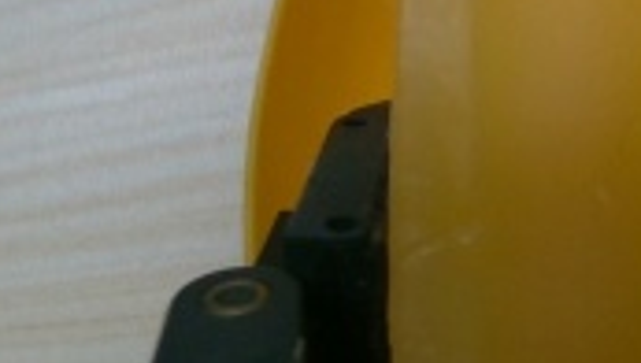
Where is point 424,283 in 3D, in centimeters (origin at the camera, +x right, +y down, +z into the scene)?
(0.9, 0.8, 6.7)

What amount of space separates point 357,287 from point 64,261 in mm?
107

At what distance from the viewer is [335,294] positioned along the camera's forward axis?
7.9 centimetres

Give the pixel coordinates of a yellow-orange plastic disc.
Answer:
(327,12)

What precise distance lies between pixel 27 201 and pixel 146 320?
3.4 centimetres

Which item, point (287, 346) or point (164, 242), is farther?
point (164, 242)

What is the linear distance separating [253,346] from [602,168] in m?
0.031

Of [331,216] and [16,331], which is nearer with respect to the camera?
[331,216]

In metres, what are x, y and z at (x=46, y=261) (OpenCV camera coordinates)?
(-0.052, 0.015, 0.172)

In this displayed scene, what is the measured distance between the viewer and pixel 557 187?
62 mm

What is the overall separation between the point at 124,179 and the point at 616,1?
0.417 feet

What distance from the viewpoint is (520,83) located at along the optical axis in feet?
0.204

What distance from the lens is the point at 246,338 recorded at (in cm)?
6.9

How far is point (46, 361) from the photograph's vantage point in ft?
0.561

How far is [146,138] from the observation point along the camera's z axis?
0.171 m

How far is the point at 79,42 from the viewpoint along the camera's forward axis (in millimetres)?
174

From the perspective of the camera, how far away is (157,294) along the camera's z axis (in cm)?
16.9
